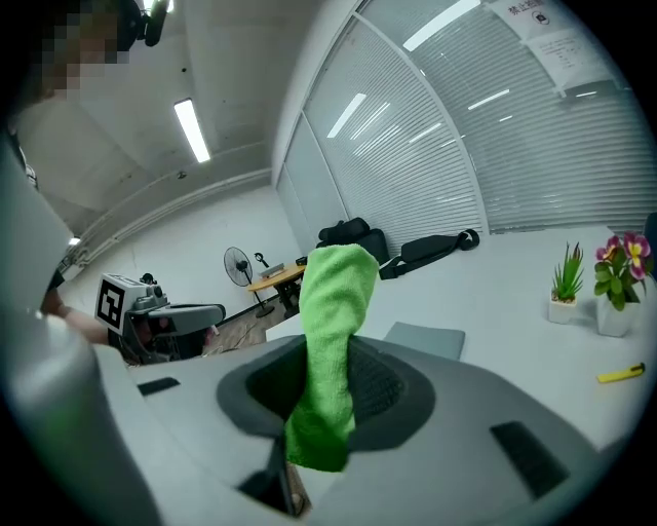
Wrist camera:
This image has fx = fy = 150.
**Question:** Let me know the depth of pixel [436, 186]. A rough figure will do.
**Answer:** roughly 0.68 m

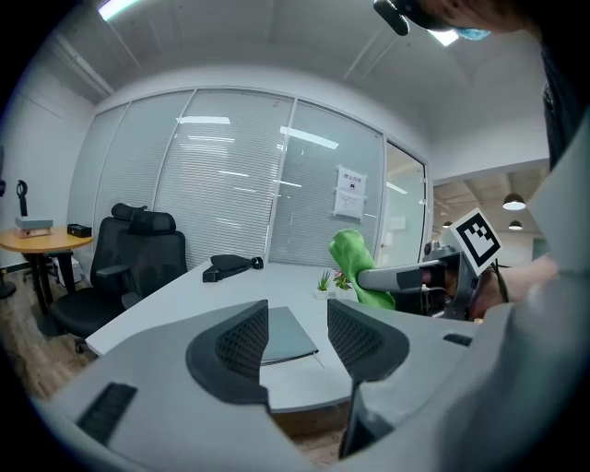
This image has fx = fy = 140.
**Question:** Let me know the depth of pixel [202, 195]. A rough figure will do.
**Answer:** roughly 0.98 m

